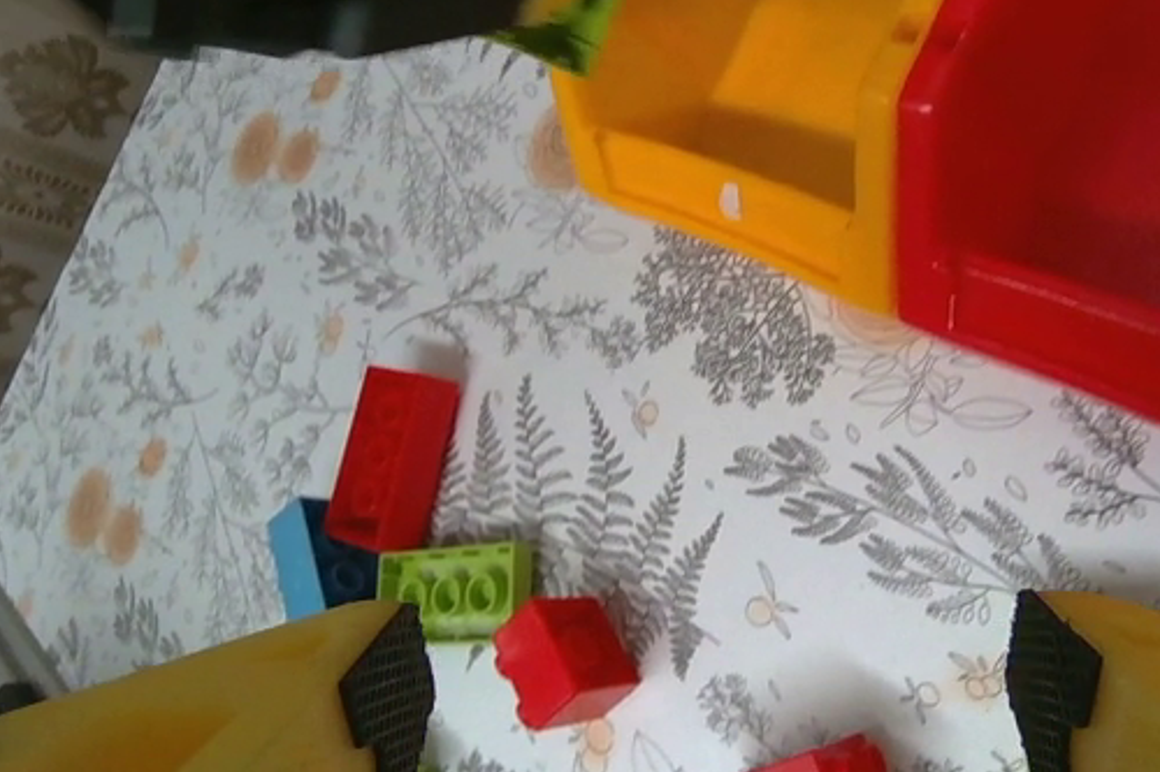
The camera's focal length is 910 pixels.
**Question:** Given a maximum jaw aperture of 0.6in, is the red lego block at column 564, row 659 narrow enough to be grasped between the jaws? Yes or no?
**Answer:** no

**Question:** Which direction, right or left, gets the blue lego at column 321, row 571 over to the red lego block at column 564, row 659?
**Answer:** right

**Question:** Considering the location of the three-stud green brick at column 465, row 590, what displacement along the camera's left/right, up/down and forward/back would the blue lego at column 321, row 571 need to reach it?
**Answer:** right 2.1in, down 0.1in, back 0.5in

